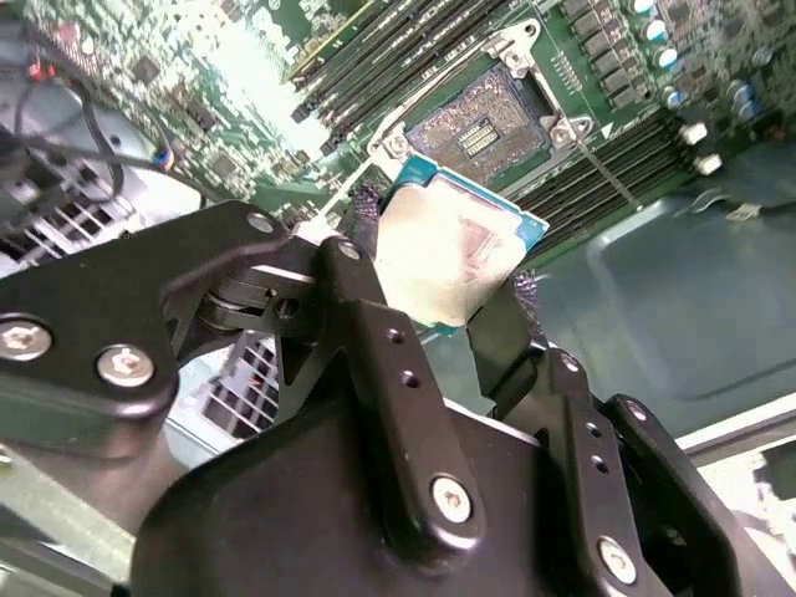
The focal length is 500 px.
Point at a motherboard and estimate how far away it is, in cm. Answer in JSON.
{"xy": [581, 108], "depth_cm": 25.0}
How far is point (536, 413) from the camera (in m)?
0.105
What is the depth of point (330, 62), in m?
0.237
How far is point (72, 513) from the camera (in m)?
0.057
